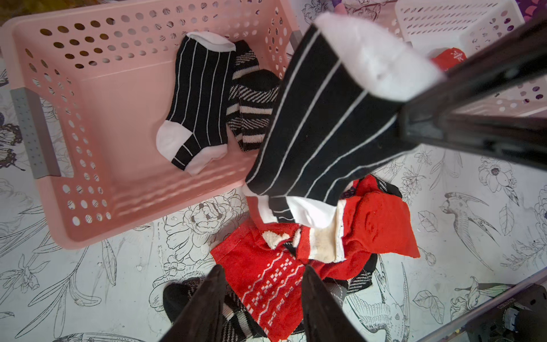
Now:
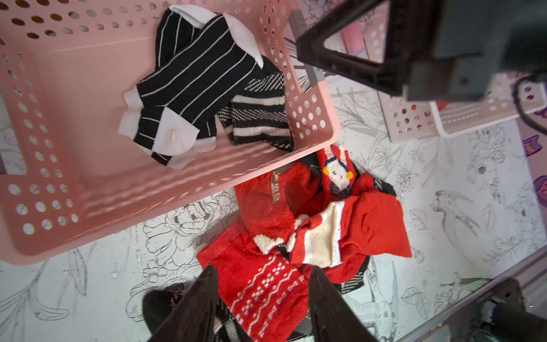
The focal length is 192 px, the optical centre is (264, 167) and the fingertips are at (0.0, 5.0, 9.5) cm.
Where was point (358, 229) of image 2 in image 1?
[361, 227]
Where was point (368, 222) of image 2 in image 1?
[372, 220]
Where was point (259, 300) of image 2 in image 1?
[268, 293]
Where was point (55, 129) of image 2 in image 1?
[94, 141]
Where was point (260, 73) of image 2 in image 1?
[266, 86]
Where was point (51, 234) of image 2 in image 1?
[91, 226]
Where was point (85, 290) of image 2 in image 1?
[115, 281]
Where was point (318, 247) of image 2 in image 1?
[322, 243]
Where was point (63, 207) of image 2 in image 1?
[99, 205]
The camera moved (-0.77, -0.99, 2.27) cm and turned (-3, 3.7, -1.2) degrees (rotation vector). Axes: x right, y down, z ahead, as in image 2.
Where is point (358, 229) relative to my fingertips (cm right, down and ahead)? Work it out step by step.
Same point in image 1: (361, 227)
Lens distortion: small
With the camera's turn undone = (361, 227) rotated by (3, -3.7, 1.2) degrees = (344, 216)
Disparity in x = 344 - 358 = -14 px
Pixels from centre = 344 - 264 = 80 px
Depth = (focal length * move right - pixels from centre * move ahead) / disparity = (192 * (-0.77) - 80 * 2.27) / (-14) = (-147.84 - 181.6) / (-14) = -329.44 / (-14) = 23.5 cm
Right of the camera ≈ 11.6 cm
Down from the camera ≈ 7.1 cm
From the fingertips = (right, down, depth) - fingertips = (11.6, 7.1, 23.5) - (0.0, 5.0, 9.5) = (11.6, 2.1, 14.0) cm
Between the fingers? no
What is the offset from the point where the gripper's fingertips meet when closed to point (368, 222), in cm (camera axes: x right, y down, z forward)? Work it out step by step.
Same point in image 1: (372, 220)
Lens distortion: small
With the camera's turn undone = (372, 220) rotated by (3, -3.7, 1.2) degrees = (354, 210)
Disparity in x = 354 - 368 = -14 px
Pixels from centre = 354 - 264 = 90 px
Depth = (focal length * move right - pixels from centre * move ahead) / disparity = (192 * (-0.77) - 90 * 2.27) / (-14) = (-147.84 - 204.3) / (-14) = -352.14 / (-14) = 25.2 cm
Right of the camera ≈ 13.8 cm
Down from the camera ≈ 6.7 cm
From the fingertips = (right, down, depth) - fingertips = (13.8, 6.7, 25.2) - (0.0, 5.0, 9.5) = (13.8, 1.7, 15.7) cm
Between the fingers? no
